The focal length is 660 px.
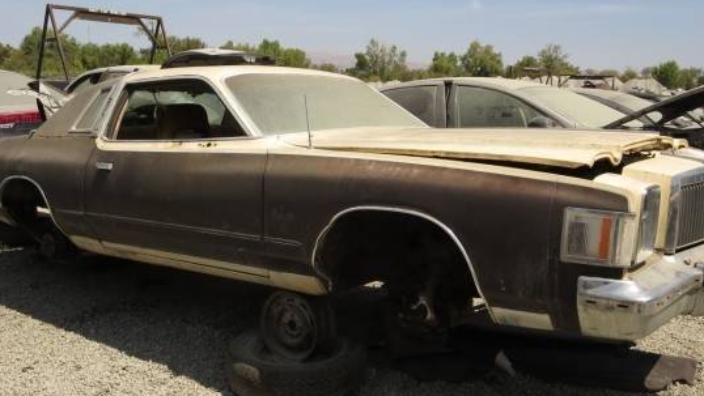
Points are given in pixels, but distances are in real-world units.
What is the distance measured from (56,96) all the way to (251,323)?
14.1ft

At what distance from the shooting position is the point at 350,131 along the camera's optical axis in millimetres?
3718

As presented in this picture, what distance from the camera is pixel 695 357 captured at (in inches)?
141

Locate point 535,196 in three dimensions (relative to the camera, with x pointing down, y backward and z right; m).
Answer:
(-0.01, -2.45, 0.69)

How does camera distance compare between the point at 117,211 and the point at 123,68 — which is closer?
the point at 117,211

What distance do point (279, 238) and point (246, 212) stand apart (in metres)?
0.24

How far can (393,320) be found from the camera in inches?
135

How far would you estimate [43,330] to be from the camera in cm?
419

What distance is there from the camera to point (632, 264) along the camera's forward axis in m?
2.40

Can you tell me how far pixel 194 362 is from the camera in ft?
12.0

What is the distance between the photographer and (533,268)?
245 centimetres

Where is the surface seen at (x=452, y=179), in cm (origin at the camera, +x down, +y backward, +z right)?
(-8, -266, 41)

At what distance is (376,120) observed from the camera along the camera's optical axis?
161 inches

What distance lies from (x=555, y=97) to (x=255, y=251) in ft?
14.0

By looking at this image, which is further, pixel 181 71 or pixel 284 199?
pixel 181 71

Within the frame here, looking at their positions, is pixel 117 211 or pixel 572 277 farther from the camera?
pixel 117 211

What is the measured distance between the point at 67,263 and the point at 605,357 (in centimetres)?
424

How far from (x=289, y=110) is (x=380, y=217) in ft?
3.40

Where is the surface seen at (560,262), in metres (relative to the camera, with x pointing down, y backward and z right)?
(0.24, -2.40, 0.77)

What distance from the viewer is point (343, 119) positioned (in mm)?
3887

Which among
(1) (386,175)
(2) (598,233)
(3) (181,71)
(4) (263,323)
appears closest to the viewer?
(2) (598,233)

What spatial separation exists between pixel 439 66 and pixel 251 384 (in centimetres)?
6302

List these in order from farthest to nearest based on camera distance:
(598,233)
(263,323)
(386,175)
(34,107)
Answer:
(34,107) → (263,323) → (386,175) → (598,233)
